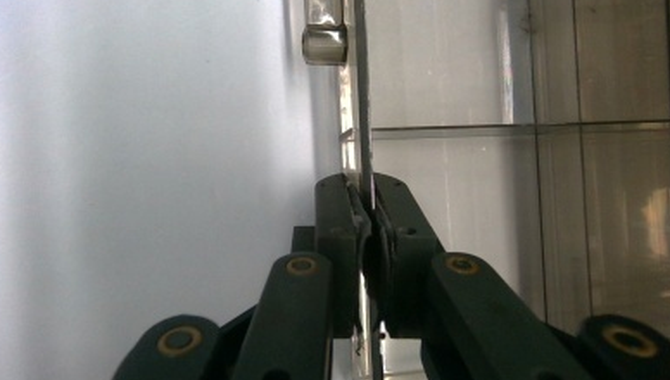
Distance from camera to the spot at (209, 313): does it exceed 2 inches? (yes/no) Yes
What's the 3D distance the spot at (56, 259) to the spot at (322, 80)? About 3.6 inches
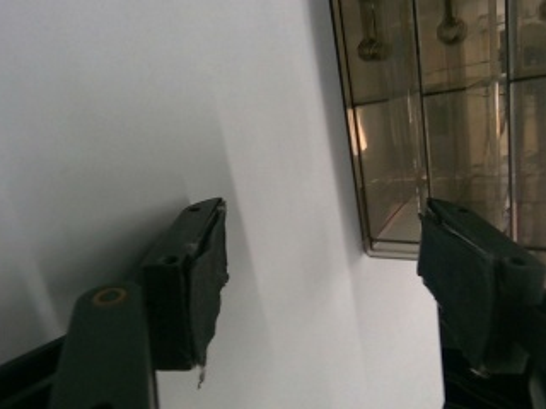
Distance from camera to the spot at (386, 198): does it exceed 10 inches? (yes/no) No
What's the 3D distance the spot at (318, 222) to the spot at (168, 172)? About 3.2 inches
